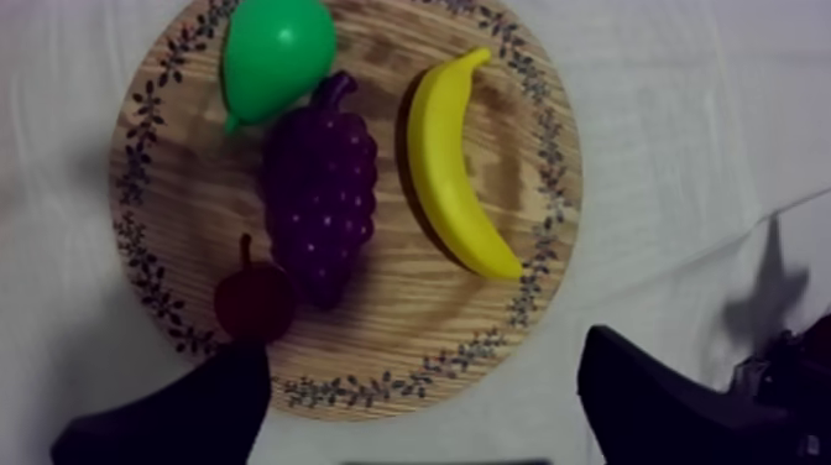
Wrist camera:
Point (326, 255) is 47 millimetres above the work surface.
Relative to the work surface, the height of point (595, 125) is 0 millimetres.
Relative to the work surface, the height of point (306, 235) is 47 millimetres.
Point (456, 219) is 39 millimetres above the work surface.
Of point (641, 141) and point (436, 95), point (436, 95) is higher.
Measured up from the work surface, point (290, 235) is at 43 millimetres.
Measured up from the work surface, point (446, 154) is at 38 millimetres.
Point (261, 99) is 39 millimetres above the work surface.
